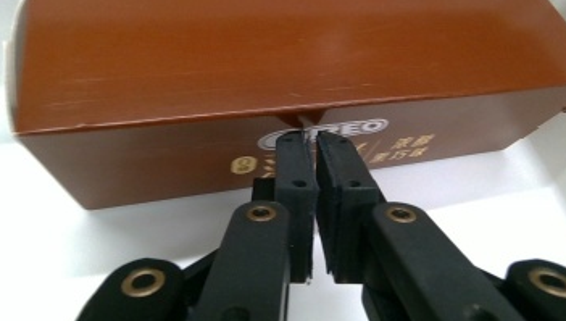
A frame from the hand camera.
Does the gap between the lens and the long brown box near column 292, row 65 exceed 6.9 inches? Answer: no
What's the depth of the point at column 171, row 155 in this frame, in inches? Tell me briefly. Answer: Depth: 4.0 inches.
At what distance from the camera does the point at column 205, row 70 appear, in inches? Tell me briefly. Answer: Roughly 3.8 inches.
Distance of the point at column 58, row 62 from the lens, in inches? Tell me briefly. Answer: It's about 3.5 inches away.
